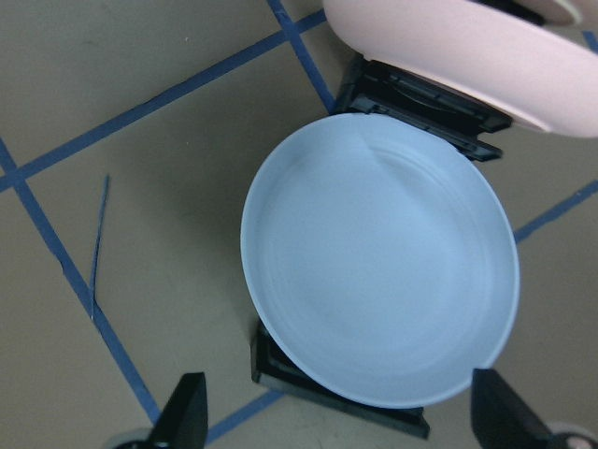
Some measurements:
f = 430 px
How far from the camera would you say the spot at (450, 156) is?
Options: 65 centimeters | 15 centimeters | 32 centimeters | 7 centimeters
32 centimeters
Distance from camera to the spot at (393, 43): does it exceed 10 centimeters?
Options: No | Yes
Yes
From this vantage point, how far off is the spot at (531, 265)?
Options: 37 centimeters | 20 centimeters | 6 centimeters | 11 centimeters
37 centimeters
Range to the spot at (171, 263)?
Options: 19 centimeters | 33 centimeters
33 centimeters
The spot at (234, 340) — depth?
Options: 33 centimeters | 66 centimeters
33 centimeters
